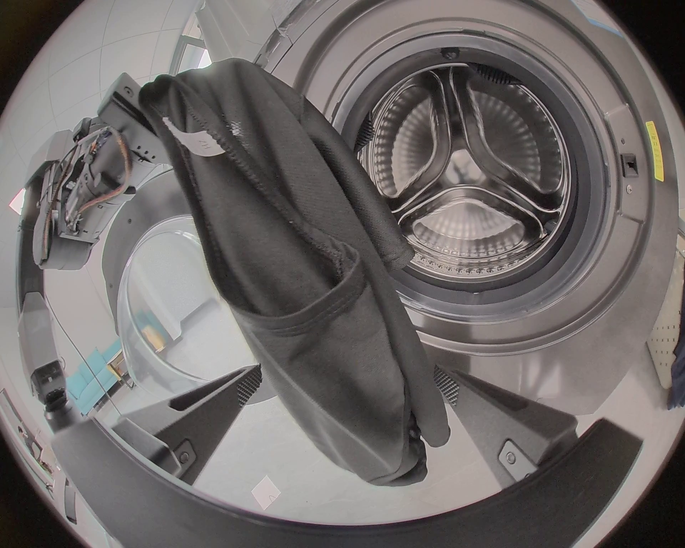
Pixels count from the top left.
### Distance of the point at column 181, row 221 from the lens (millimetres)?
209

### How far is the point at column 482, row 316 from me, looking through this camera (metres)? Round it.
0.20

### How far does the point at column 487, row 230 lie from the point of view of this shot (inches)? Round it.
15

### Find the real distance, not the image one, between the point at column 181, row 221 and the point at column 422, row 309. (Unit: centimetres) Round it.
38

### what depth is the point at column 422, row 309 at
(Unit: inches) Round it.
10

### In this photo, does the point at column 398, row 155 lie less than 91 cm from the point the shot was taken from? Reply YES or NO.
YES

